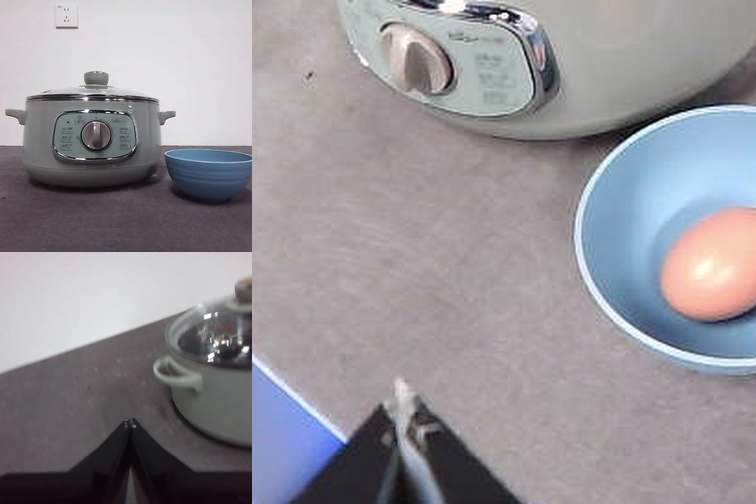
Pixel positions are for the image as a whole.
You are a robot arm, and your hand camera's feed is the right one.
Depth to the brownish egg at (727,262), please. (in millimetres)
364mm
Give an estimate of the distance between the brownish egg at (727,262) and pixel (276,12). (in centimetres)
34.2cm
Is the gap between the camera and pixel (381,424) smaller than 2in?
nope
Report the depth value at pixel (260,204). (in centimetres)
46.7cm
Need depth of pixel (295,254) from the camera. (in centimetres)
44.6cm
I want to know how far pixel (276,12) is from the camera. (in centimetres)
53.9cm
